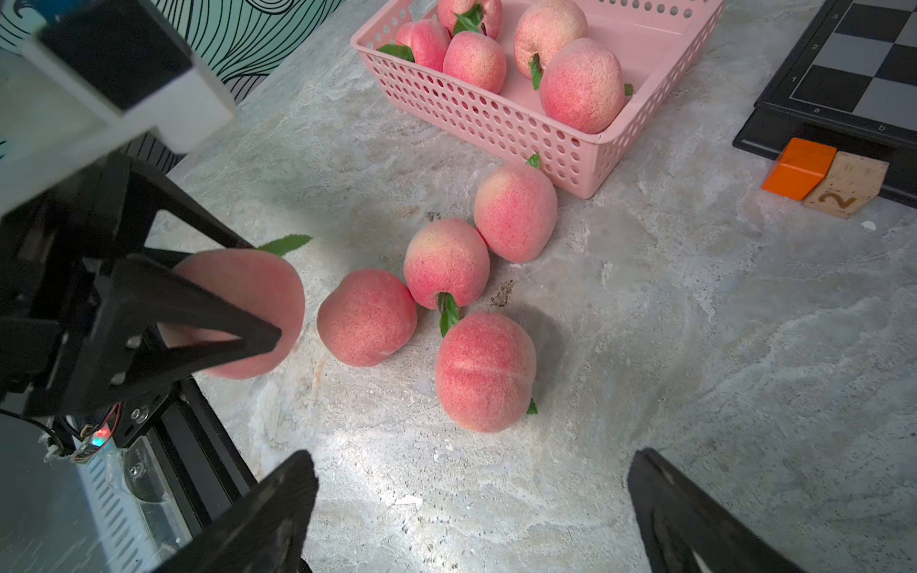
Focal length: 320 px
I'd like to know the vertical offset, gripper frame, from my fingers' line to the orange cube. -> In the tool frame, the up-or-down offset from the tool line to the orange cube is 52 mm up.
I'd like to know the vertical offset, gripper frame, from my fingers' line to the wooden block near <838, 199>. -> In the tool frame, the up-or-down offset from the tool line to the wooden block near <838, 199> is 33 mm up.
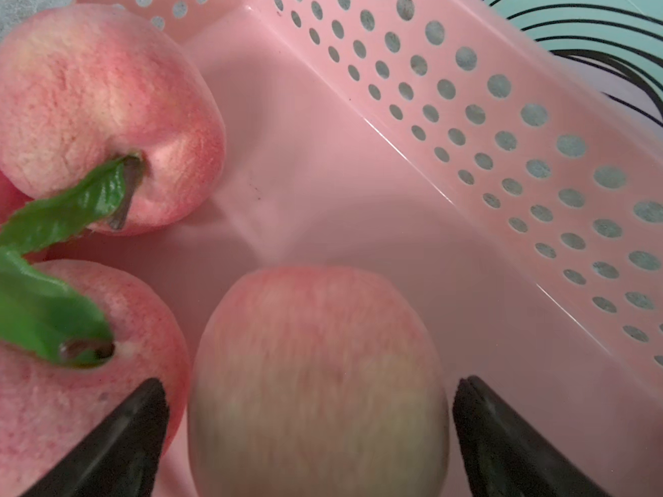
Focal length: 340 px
I'd like to know the vertical offset, gripper frame, from my fingers' line to the pink basket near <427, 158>. -> In the tool frame, the up-or-down offset from the tool line to the pink basket is 32 mm up.
